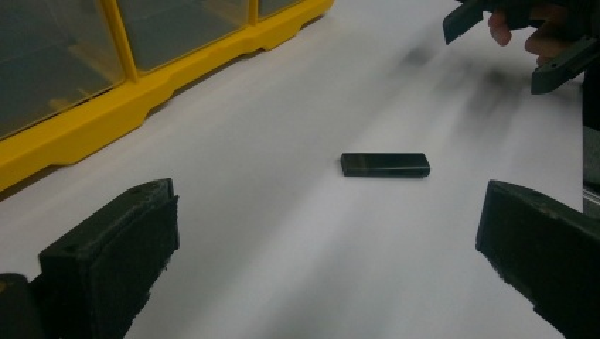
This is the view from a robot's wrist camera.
### Estimate depth: the dark USB stick. Roughly is fine. Spell it out.
eight inches

